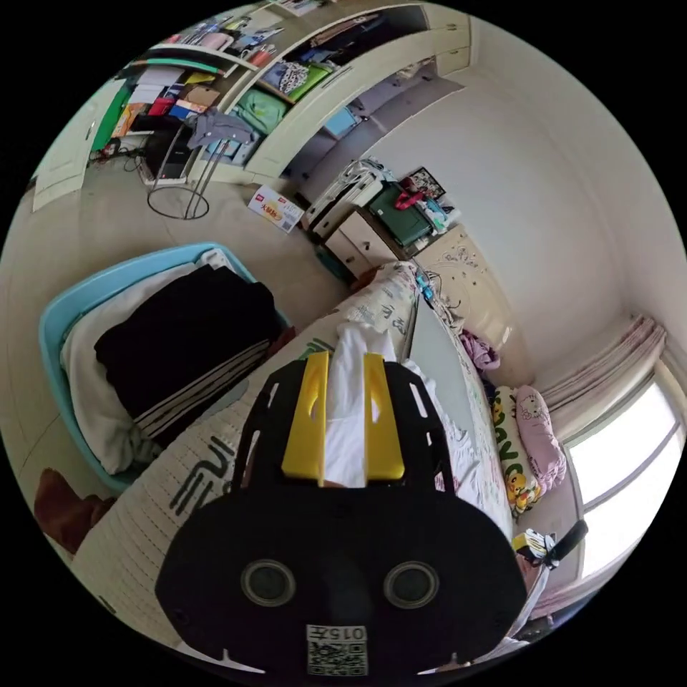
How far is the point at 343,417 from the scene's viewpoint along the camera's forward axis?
0.23 meters

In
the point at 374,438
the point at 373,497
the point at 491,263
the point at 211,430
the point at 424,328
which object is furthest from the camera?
the point at 491,263

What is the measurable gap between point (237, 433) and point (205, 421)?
1.57 inches

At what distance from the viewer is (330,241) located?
1516 mm

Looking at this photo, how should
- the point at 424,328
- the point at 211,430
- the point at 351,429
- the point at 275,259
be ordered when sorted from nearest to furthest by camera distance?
the point at 211,430 → the point at 351,429 → the point at 424,328 → the point at 275,259

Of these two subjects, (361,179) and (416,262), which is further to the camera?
(416,262)

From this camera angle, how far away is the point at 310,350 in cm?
30.4

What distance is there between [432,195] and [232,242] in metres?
1.82

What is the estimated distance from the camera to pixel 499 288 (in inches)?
65.71

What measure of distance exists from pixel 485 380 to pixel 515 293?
0.99 m

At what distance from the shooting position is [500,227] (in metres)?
1.42

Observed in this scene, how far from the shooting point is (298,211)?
132.8cm

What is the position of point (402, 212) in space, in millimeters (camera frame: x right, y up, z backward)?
(473, 1166, -1435)

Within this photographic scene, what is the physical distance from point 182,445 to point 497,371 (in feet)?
8.78

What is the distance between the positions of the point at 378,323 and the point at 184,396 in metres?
0.48

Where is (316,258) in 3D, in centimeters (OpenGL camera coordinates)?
(-25.4, 76.3, -157.9)

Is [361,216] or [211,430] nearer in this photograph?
[211,430]

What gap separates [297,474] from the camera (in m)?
0.06

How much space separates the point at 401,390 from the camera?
0.09 meters

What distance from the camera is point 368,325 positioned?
0.40m

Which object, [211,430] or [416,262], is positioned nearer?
[211,430]

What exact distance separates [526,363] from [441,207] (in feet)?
6.66

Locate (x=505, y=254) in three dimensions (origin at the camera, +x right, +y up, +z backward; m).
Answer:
(1.607, 0.962, -1.513)
